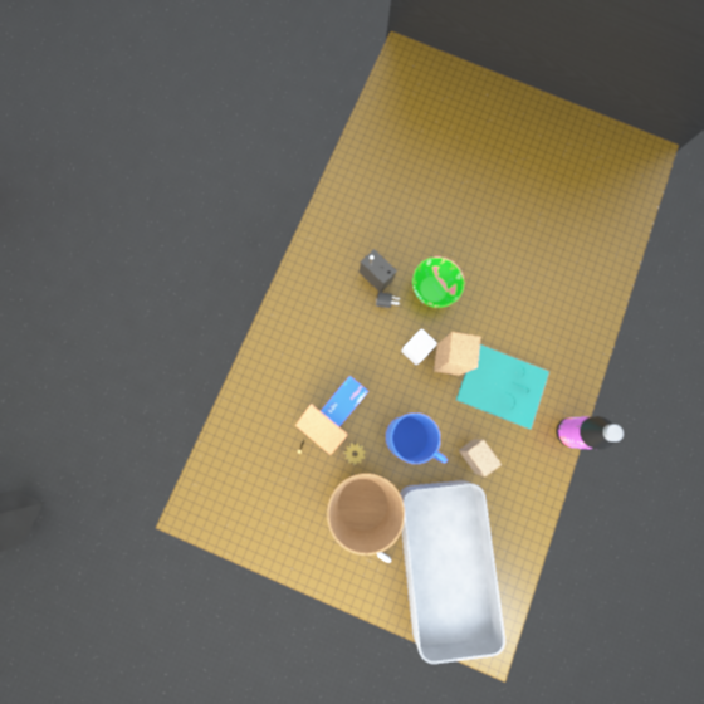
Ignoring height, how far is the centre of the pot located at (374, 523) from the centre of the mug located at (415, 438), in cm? 17.0
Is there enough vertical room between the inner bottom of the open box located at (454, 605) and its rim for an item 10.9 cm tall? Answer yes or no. no
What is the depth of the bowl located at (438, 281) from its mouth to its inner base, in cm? 5.3
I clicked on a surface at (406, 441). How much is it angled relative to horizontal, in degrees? 0
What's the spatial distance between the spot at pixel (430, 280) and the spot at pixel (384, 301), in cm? 12.9
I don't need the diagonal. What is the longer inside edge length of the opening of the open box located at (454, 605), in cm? 31.2
